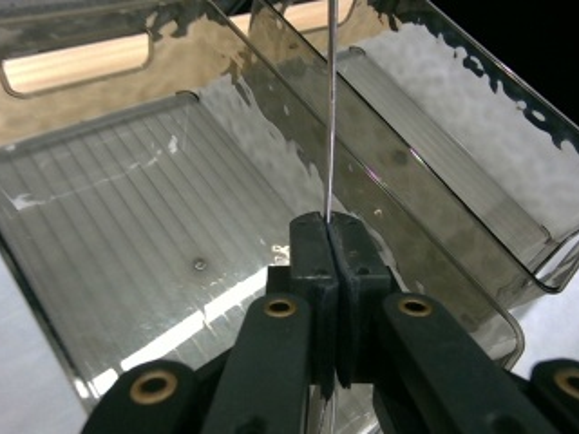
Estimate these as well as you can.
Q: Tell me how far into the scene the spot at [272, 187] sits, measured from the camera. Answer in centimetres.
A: 27 centimetres
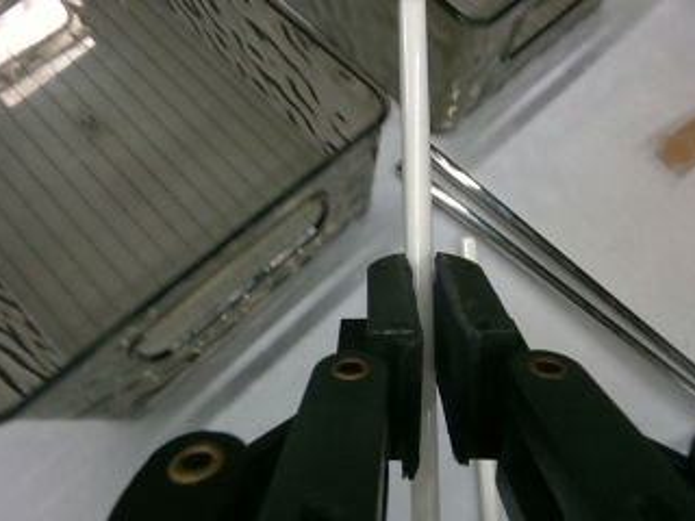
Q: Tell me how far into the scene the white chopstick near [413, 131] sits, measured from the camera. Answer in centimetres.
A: 9 centimetres
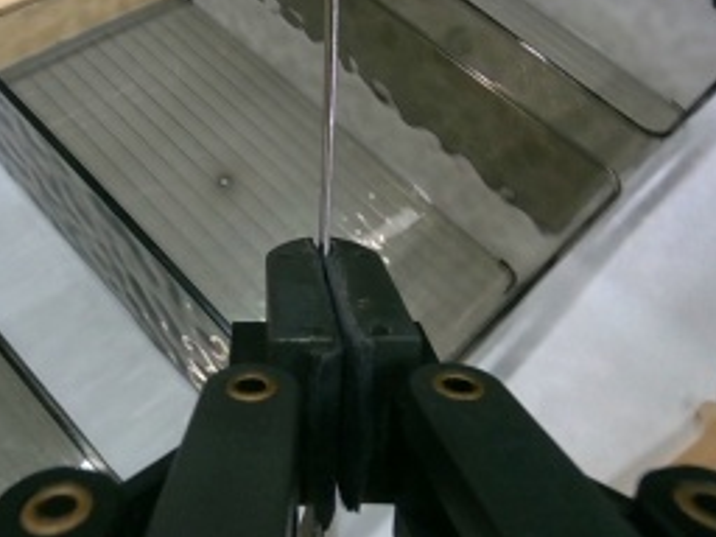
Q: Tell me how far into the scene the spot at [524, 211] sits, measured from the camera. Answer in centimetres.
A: 27 centimetres
